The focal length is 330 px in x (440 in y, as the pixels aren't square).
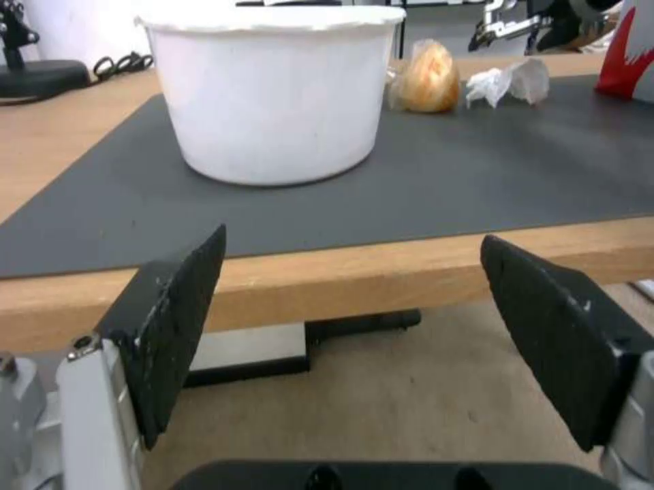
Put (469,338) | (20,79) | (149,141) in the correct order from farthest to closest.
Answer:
1. (469,338)
2. (20,79)
3. (149,141)

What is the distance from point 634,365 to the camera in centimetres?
7.2

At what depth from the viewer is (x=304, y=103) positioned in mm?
227

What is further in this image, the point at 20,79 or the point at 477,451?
the point at 477,451

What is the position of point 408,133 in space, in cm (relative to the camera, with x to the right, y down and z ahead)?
(8.8, -9.1, 35.7)

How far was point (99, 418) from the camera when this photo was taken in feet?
0.206

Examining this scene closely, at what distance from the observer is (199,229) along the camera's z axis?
221 mm

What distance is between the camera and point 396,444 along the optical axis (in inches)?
37.62

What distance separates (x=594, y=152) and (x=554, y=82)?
307 mm

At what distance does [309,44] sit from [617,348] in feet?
0.624

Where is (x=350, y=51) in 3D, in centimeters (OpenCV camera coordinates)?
(1.6, -9.9, 22.4)

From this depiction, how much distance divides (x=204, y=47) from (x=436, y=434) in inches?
39.73

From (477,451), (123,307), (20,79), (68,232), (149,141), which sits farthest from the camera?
(477,451)

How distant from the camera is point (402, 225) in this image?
8.74 inches

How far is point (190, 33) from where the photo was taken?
0.672 feet

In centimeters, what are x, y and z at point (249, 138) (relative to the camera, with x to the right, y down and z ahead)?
(-5.5, -5.7, 23.5)

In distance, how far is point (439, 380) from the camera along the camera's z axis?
111.2 cm

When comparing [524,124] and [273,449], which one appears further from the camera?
[273,449]

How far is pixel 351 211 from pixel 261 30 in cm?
10.4

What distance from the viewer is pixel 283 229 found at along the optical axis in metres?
0.221

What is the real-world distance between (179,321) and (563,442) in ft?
3.976

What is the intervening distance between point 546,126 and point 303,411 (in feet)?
2.910
